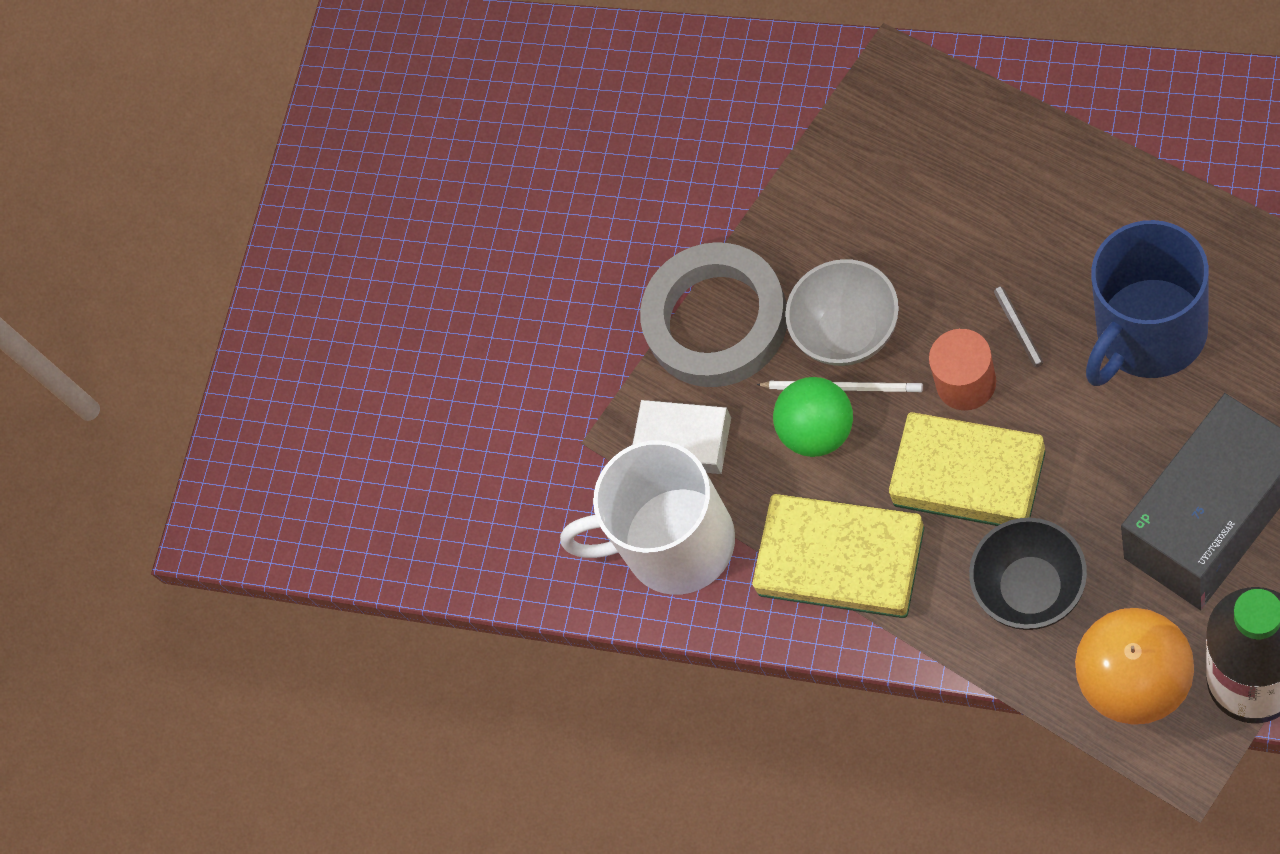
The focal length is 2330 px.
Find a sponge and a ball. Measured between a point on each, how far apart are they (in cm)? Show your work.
Sponge: pixel (966, 470), depth ~ 171.6 cm
Ball: pixel (813, 416), depth ~ 172.9 cm
Offset across the image ~ 11.8 cm
Depth offset = 172.9 - 171.6 = 1.3 cm
Distance = sqrt(offset across the image**2 + depth offset**2) = sqrt(11.8**2 + 1.3**2) = 11.9 cm
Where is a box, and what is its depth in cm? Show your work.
Position in the image: (687, 429)
Opposite edges: (636, 425), (726, 441)
Size in the image = sqrt((726 - 636)**2 + (441 - 425)**2) = 91 px
True size ~ 7.2 cm
Depth = focal length * true size / size in the image = 2330 * 7.2 / 91 = 184.4 cm
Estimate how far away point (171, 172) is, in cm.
305.7
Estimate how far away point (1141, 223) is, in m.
1.683
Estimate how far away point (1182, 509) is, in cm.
162.3
